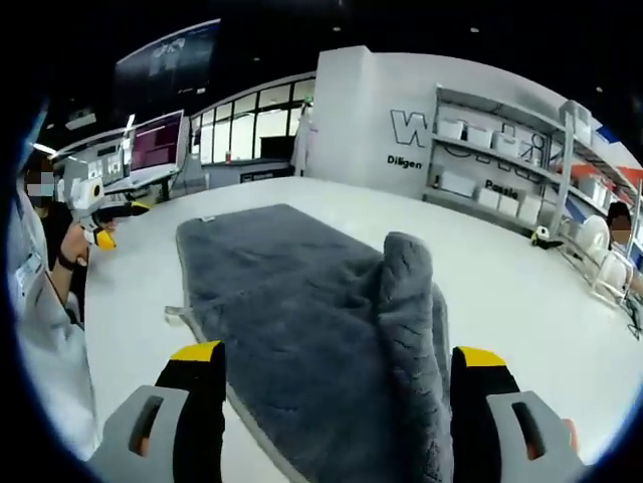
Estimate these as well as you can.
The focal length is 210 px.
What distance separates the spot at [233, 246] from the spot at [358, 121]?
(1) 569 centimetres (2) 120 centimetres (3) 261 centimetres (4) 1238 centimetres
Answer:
(3) 261 centimetres
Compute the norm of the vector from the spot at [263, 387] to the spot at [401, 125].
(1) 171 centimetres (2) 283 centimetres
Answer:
(2) 283 centimetres
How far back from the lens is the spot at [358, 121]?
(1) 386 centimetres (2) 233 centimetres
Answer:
(2) 233 centimetres
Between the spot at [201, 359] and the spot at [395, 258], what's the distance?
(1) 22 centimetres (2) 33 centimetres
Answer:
(1) 22 centimetres
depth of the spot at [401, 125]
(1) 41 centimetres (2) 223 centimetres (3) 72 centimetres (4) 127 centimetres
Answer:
(2) 223 centimetres
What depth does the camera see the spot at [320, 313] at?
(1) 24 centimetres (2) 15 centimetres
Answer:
(1) 24 centimetres
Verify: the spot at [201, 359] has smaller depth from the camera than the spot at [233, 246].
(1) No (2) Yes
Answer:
(2) Yes
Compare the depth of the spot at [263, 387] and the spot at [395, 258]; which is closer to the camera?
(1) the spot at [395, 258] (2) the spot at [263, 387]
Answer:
(2) the spot at [263, 387]
